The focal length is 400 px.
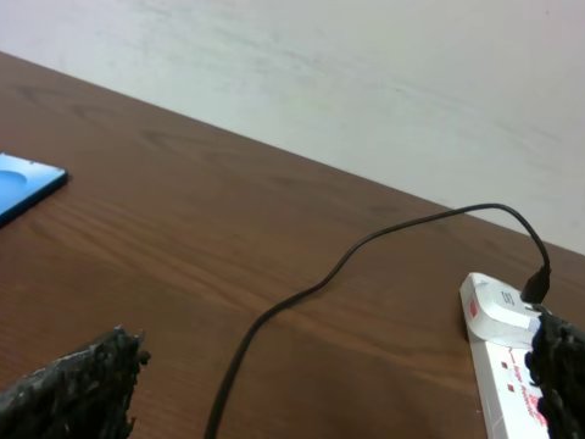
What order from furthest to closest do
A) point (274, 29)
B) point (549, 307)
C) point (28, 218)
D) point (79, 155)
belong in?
point (274, 29)
point (79, 155)
point (549, 307)
point (28, 218)

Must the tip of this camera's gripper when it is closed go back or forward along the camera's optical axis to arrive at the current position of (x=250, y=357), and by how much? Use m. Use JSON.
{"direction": "forward", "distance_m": 0.197}

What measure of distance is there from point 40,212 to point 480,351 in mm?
411

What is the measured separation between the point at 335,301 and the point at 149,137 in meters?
0.36

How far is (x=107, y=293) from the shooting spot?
1.036 feet

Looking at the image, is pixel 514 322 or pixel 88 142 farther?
pixel 88 142

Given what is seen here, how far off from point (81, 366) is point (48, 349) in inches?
9.08

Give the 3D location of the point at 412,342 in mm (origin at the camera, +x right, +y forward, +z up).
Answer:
(105, 337, -107)

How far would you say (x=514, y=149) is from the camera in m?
0.54

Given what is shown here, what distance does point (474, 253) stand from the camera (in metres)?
0.49

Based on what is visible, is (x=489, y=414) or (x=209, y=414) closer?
(x=209, y=414)

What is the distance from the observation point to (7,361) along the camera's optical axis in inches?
10.04

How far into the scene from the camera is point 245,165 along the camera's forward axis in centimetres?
55.2

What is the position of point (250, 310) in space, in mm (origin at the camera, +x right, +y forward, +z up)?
(-34, 331, -75)

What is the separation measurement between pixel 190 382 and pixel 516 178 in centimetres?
52.4

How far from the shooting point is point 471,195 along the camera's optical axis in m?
0.59

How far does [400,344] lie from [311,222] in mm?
182

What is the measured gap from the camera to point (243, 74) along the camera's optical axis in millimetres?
596

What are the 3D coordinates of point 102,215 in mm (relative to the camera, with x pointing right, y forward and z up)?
(-181, 394, 4)

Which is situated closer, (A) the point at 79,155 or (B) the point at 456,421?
(B) the point at 456,421

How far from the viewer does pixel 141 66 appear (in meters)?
0.64

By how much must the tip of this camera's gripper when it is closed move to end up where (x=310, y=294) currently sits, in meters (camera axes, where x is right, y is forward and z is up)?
(0.009, 0.267, -0.034)

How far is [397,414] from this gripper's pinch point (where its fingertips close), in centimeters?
21.9

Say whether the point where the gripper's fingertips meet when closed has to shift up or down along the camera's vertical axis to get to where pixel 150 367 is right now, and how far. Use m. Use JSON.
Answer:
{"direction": "down", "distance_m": 0.064}

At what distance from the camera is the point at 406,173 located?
0.60 meters

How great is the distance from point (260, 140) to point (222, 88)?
0.10 meters

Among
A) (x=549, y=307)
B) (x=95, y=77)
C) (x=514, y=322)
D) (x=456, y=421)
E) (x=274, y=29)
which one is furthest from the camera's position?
(x=95, y=77)
